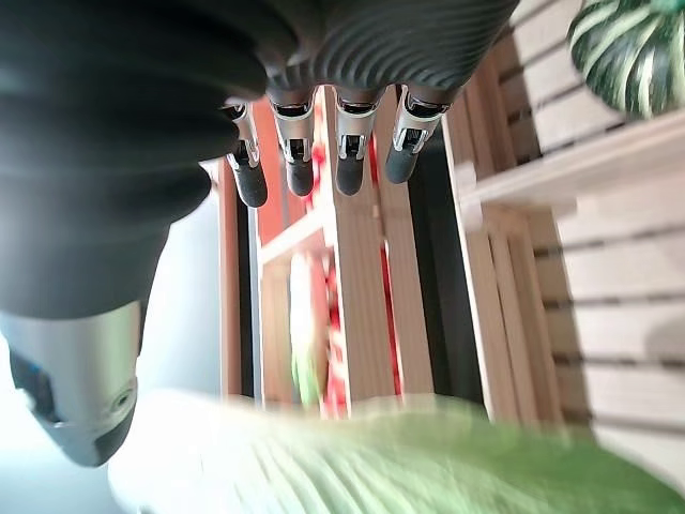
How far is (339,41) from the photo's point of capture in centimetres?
7.1

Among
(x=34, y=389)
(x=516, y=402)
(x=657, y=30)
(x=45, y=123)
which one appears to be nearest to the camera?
(x=45, y=123)

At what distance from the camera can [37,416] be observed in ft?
0.256

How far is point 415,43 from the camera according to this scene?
3.00 inches

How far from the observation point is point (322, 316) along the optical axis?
0.620 m

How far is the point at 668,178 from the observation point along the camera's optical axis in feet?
1.292

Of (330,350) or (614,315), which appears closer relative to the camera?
(614,315)

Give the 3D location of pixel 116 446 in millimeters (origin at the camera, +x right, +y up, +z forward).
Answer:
(-55, -46, 89)

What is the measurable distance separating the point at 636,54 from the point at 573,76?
0.489 ft

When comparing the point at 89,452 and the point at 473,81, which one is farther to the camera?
the point at 473,81

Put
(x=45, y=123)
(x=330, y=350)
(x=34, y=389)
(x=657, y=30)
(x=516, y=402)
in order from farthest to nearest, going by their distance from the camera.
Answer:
(x=330, y=350), (x=516, y=402), (x=657, y=30), (x=34, y=389), (x=45, y=123)

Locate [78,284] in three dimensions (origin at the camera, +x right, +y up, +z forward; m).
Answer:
(-0.042, -0.002, 0.058)

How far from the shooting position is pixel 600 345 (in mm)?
460

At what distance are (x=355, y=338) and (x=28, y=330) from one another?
356mm

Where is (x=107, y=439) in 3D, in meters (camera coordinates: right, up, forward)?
(-0.054, -0.041, 0.083)

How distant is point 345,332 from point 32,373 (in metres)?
0.337

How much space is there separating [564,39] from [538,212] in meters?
0.245

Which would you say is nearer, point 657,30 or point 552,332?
point 657,30

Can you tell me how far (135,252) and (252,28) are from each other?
4.2 centimetres

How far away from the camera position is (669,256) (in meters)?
0.405

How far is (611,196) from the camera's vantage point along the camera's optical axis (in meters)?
0.443

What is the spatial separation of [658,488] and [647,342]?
0.425 meters

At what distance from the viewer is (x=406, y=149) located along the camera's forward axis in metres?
0.155
